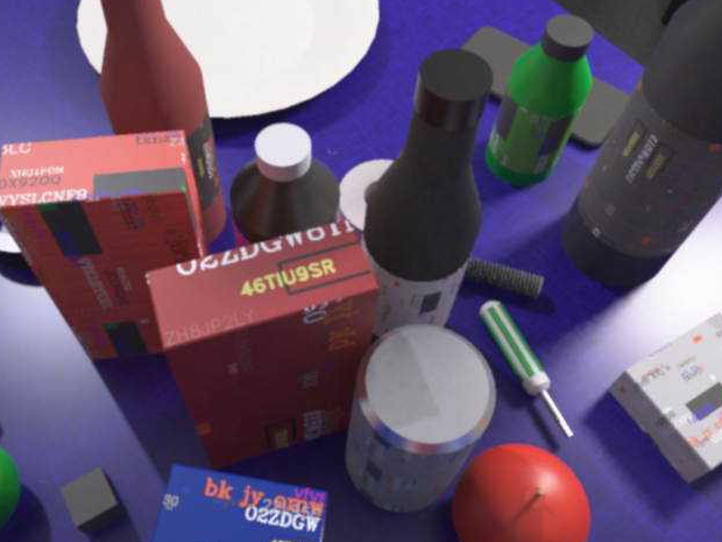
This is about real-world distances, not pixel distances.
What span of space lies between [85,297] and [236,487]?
20.6 cm

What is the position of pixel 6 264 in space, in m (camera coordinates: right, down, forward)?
(-0.252, -0.005, 0.490)

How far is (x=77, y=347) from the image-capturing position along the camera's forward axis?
0.47 metres

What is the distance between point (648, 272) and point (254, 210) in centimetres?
28.0

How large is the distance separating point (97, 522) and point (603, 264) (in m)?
0.36

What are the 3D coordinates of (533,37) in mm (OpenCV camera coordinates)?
(155, -209, 648)

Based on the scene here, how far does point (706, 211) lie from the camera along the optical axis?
17.72 inches

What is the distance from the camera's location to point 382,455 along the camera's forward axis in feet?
1.13

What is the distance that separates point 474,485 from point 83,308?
240 millimetres

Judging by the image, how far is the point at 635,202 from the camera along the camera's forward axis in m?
0.45

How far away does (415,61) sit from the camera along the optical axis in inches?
24.59

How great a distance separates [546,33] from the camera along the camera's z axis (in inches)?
18.28

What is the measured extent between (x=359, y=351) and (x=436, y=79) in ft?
0.45

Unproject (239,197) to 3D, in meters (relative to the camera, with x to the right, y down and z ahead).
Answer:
(-0.070, -0.042, 0.406)

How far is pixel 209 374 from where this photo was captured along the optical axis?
0.32 metres

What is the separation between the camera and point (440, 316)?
0.42 m

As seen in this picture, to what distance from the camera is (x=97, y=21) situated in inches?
23.74
